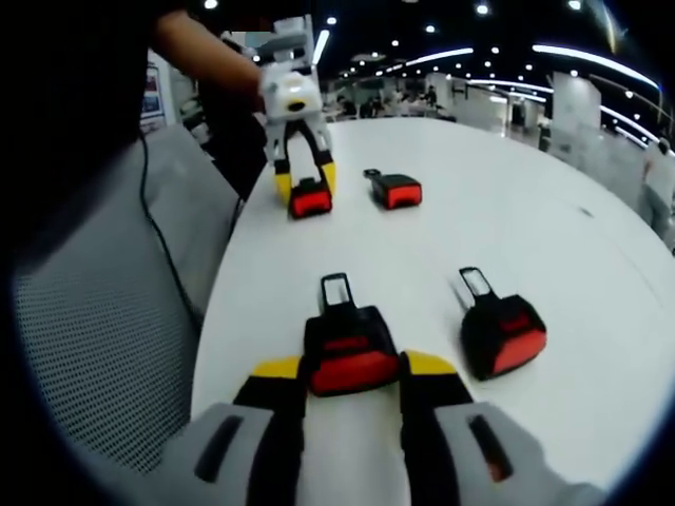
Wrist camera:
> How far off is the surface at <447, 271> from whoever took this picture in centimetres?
17.8
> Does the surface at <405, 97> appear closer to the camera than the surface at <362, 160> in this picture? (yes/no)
no
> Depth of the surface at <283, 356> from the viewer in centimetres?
13.4
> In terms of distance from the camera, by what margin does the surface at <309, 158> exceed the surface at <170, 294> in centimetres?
38.0
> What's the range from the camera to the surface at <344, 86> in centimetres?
438.0
